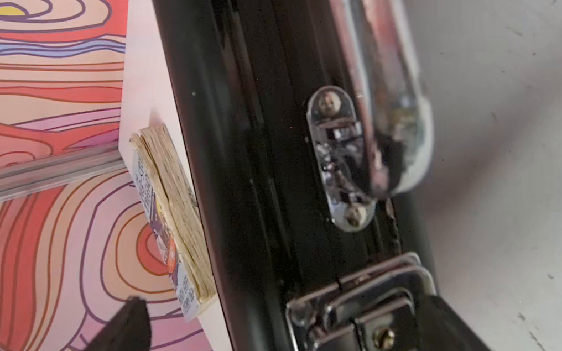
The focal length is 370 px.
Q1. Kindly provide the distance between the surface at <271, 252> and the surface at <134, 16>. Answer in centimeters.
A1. Around 45.7 centimeters.

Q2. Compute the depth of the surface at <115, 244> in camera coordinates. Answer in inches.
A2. About 24.0 inches.

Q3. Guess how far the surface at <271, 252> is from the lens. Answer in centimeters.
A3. Maybe 9.9 centimeters.

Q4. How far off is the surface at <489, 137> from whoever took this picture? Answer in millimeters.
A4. Depth: 168 millimeters.

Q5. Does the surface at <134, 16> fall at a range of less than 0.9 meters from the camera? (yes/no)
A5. Yes.

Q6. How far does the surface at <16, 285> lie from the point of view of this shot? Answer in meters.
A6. The camera is 0.527 meters from the surface at <16, 285>.

